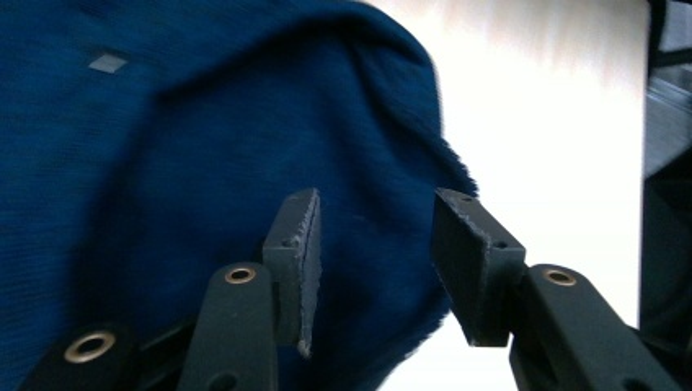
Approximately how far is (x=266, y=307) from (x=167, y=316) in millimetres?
68

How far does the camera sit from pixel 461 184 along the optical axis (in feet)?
0.554

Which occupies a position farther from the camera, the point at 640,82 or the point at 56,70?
the point at 640,82

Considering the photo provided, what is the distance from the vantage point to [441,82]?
19.4cm

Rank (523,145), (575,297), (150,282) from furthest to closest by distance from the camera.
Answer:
(523,145)
(150,282)
(575,297)

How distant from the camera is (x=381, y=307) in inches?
5.24

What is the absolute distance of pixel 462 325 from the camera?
0.269 ft

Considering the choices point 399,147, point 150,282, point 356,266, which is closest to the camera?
point 150,282

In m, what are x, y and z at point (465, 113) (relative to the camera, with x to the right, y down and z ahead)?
(0.065, -0.044, 0.190)

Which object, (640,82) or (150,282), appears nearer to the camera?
(150,282)

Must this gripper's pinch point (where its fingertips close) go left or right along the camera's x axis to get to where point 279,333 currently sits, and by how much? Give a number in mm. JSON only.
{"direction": "left", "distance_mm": 25}

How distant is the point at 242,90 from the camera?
0.157 m

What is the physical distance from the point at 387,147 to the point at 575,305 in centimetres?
11.3

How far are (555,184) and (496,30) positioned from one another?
0.334 feet

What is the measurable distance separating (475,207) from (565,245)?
0.115 meters

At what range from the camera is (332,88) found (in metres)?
0.166

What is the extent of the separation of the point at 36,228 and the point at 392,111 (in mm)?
137

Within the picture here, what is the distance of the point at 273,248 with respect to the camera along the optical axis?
74 millimetres

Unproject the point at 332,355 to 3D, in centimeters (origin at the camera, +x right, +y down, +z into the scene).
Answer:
(-0.4, 5.5, 12.0)

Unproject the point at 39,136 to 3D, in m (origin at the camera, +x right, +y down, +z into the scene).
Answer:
(-0.088, -0.017, 0.102)

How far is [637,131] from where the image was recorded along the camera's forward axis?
206 mm

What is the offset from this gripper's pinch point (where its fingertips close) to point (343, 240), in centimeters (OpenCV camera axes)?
(-1.1, 1.2, 3.4)

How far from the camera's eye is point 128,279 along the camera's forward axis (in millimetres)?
110

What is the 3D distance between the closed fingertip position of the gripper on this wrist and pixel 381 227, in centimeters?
4.4

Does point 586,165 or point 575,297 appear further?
point 586,165

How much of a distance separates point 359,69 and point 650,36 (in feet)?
0.747

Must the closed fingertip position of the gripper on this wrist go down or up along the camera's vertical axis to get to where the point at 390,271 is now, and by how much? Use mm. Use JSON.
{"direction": "down", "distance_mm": 24}
